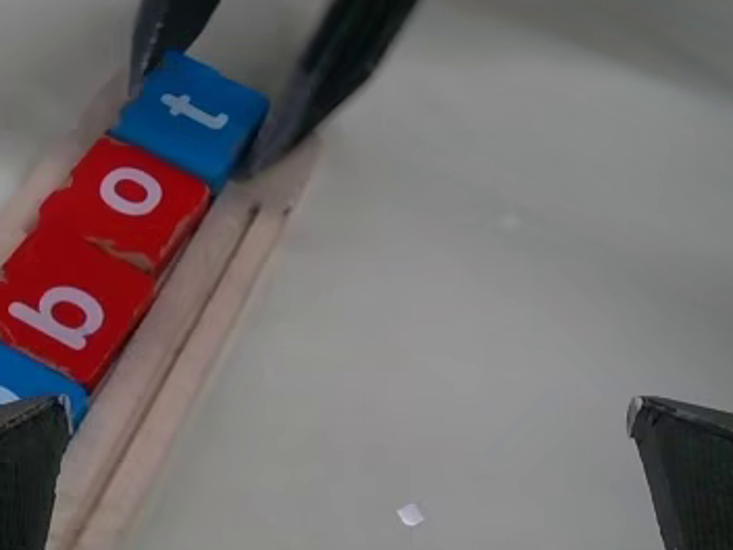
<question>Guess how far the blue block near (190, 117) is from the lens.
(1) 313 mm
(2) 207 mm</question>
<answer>2</answer>
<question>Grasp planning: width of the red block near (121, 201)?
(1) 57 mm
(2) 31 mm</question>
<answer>2</answer>
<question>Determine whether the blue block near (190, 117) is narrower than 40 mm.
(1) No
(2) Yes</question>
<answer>2</answer>
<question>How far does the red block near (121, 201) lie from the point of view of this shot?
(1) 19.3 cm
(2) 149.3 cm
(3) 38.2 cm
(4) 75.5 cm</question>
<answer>1</answer>
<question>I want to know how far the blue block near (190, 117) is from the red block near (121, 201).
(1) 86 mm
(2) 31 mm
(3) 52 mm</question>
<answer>2</answer>
